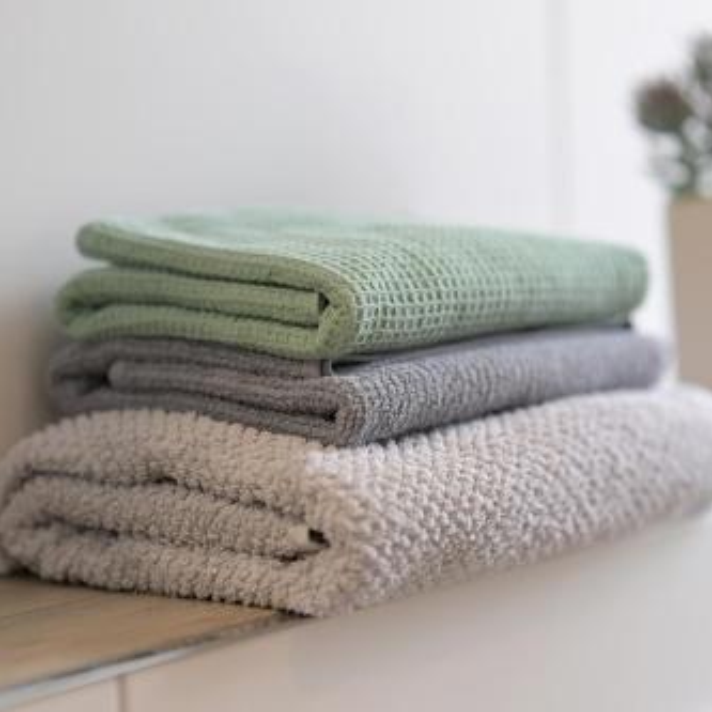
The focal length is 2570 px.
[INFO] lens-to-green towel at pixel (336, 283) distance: 112 centimetres
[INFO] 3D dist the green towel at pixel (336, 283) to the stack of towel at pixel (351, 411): 6 centimetres
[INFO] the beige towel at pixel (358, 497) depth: 109 centimetres
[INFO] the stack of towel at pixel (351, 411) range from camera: 112 centimetres
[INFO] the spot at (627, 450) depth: 122 centimetres
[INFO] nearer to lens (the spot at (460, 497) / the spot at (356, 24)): the spot at (460, 497)
